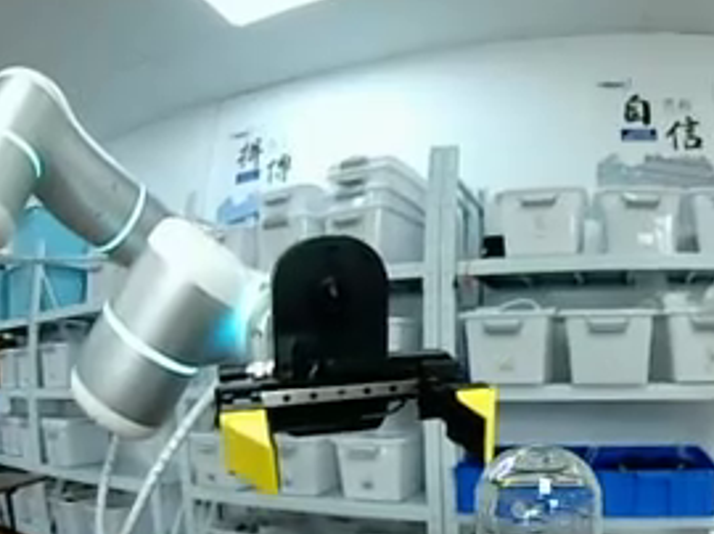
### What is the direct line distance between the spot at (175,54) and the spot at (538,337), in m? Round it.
about 2.42 m

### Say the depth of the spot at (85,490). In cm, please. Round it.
about 290 cm

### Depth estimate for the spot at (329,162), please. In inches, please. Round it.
about 111 in

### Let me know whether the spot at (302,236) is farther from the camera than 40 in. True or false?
true

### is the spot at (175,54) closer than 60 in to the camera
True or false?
false

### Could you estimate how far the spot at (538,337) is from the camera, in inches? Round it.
about 65 in

